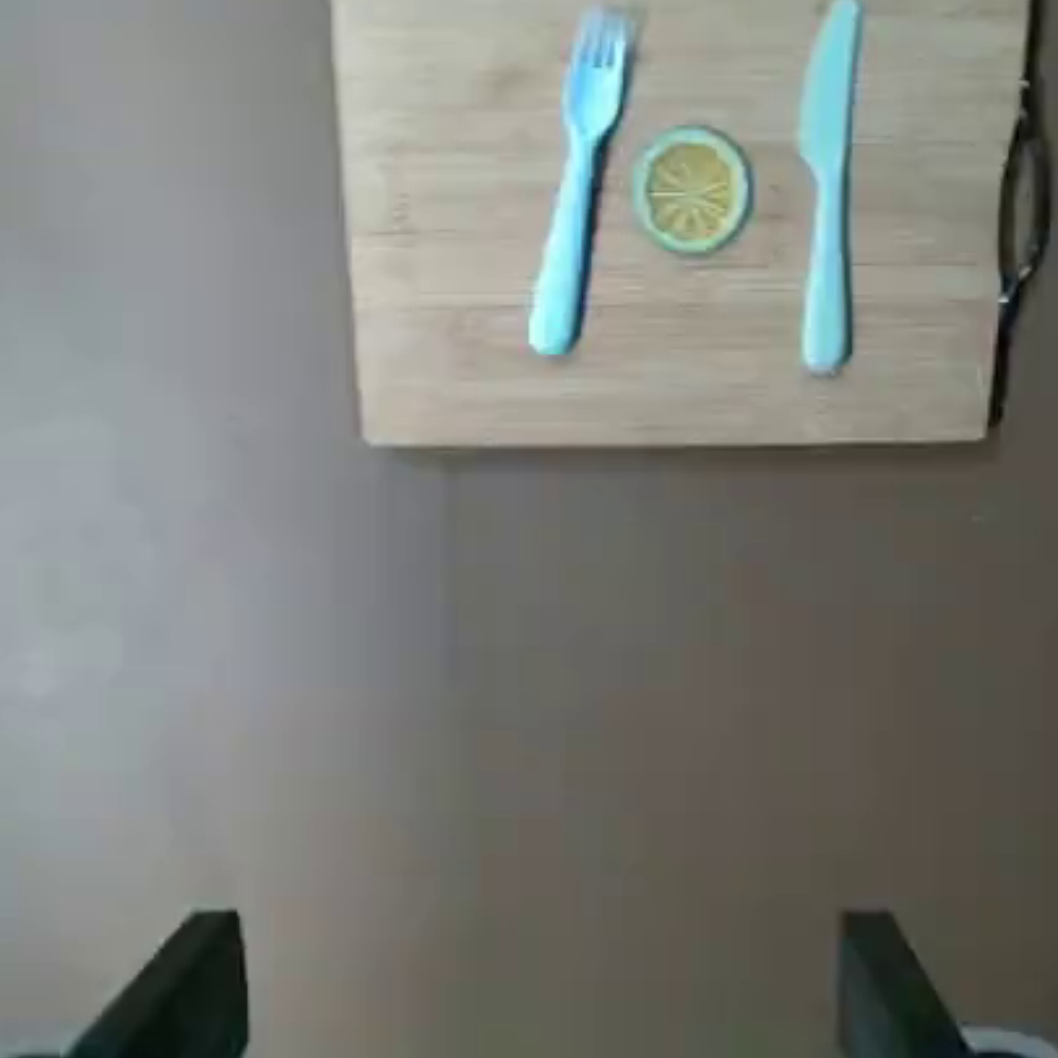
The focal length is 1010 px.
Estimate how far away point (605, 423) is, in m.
0.537
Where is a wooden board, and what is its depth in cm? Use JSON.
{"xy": [454, 29], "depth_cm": 48.3}
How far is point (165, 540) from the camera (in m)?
0.571
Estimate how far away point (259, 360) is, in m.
0.541
